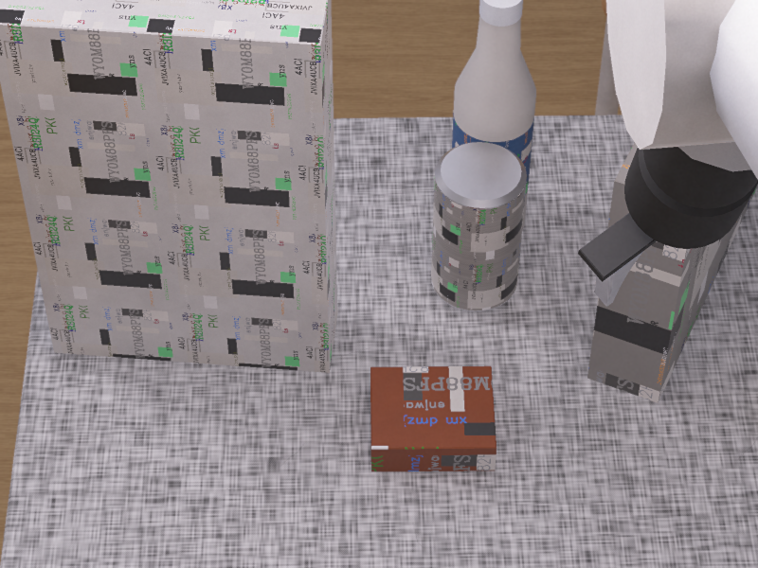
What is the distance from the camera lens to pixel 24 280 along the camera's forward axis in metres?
2.61

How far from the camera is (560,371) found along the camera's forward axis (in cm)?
142.2

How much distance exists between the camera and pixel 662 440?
4.530 ft

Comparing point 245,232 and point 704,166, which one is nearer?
point 704,166

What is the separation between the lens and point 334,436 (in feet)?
4.54

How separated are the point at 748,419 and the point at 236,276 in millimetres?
383

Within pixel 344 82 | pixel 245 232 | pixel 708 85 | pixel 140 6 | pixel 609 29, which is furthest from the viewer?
pixel 344 82

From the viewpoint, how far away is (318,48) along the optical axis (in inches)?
46.35

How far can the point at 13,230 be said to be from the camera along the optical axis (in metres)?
2.67

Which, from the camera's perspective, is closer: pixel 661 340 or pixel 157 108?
pixel 157 108

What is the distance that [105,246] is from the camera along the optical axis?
133.5cm

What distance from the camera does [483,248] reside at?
1.40 metres

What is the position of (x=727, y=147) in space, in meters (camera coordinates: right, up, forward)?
(0.136, 0.053, 0.755)

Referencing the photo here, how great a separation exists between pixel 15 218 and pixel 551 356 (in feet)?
4.62

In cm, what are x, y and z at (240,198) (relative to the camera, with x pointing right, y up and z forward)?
(-9.2, 5.7, 128.5)

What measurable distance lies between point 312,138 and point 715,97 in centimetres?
58.0

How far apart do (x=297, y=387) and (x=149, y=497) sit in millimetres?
140
